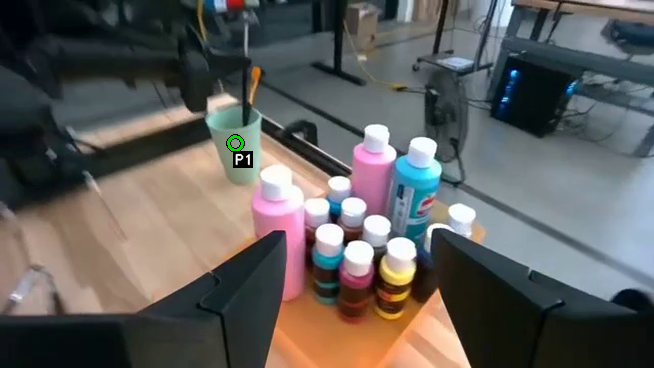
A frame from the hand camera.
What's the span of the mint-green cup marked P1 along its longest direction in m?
0.124 m.
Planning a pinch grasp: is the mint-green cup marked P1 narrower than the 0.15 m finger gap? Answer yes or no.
Yes.
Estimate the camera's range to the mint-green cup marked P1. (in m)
0.493 m.
